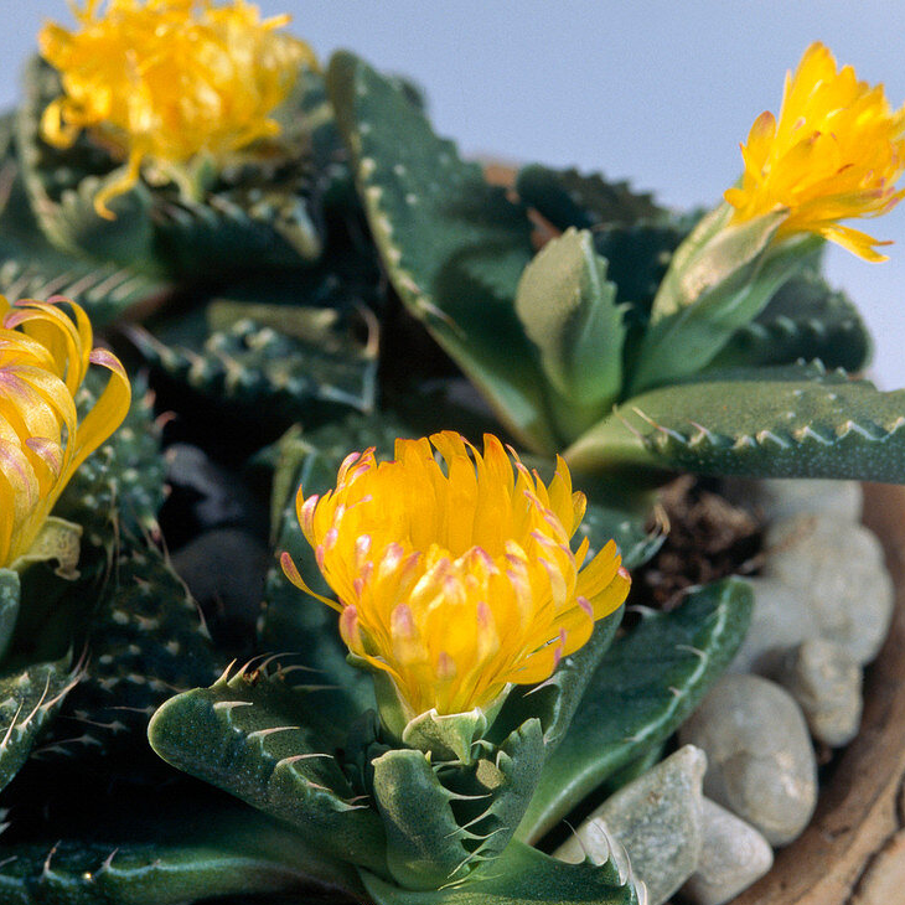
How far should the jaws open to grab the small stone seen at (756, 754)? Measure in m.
0.015 meters

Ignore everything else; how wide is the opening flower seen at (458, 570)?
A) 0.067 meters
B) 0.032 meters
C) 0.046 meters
B

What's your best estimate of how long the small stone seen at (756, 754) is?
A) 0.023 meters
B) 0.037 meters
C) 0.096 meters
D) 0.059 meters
A

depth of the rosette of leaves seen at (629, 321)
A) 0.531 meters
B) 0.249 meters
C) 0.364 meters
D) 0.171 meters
B

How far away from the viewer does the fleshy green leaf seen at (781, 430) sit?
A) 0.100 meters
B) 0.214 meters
B

